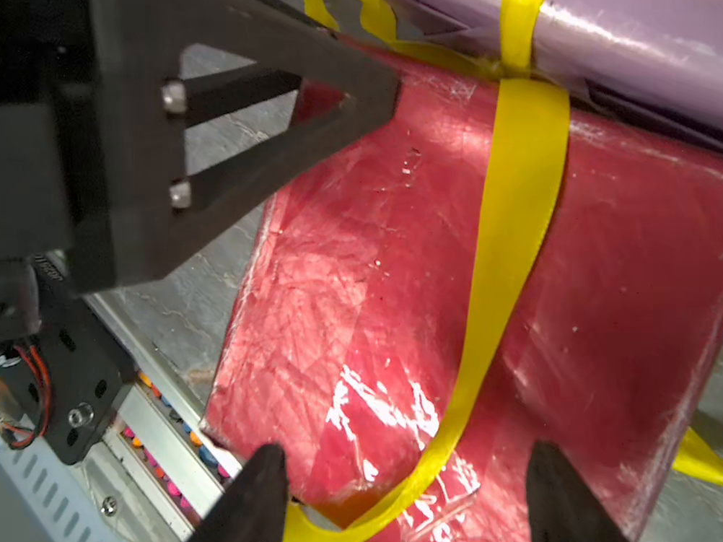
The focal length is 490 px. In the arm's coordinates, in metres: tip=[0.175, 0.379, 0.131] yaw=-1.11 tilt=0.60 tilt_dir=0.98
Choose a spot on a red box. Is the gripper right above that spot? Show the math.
Red box: at (343, 339)
Going straight down, the gripper lands at: (452, 404)
Error right in the picture ≈ -0.034 m
Error up in the picture ≈ 0.014 m
Picture right, in the arm's axes = (cos(yaw), sin(yaw)) = (cos(-1.11), sin(-1.11)) = (0.445, -0.896)
Picture up, in the arm's axes = (-sin(yaw), cos(yaw)) = (0.896, 0.445)
Move = error right × picture right + error up × picture up = -0.034 × (0.445, -0.896) + 0.014 × (0.896, 0.445) = (-0.003, 0.037) m
New position = tip + move = (0.175, 0.379) + (-0.003, 0.037) = (0.172, 0.416) m
Length of the move = √((-0.003)² + 0.037²) = 0.037 m
Lined up (within 0.02 m)? 0.037 ≥ 0.02, so no
